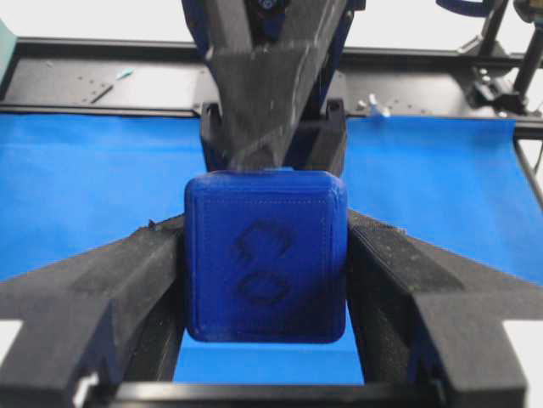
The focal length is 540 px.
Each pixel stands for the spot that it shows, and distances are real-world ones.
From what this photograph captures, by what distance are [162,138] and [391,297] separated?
58.3cm

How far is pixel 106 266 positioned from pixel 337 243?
5.6 centimetres

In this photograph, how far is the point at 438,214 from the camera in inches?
23.29

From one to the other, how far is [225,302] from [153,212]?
1.508 ft

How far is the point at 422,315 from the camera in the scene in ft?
0.293

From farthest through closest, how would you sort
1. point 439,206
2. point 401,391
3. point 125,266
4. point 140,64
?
1. point 140,64
2. point 439,206
3. point 125,266
4. point 401,391

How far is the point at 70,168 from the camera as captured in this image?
624 millimetres

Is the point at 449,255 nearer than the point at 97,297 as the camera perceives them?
No

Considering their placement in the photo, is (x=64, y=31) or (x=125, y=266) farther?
(x=64, y=31)

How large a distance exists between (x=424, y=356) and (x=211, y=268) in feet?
0.198

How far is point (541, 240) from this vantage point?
57.0cm

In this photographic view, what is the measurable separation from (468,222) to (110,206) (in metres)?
0.389

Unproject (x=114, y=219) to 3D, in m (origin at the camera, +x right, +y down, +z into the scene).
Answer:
(-0.157, 0.020, 0.574)

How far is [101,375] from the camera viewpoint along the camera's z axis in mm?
88

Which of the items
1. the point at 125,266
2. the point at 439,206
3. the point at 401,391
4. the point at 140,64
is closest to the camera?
the point at 401,391

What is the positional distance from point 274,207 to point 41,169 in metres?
0.554

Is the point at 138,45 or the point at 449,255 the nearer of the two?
the point at 449,255

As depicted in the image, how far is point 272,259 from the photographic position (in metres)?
0.134

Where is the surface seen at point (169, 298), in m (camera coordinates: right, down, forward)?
(-0.023, 0.025, 0.136)

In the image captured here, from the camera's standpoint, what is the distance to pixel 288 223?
0.133 metres

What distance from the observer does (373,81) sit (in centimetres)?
77.0

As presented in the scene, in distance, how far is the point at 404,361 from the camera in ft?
0.399

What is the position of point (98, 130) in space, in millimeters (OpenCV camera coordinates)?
(-202, -86, 666)
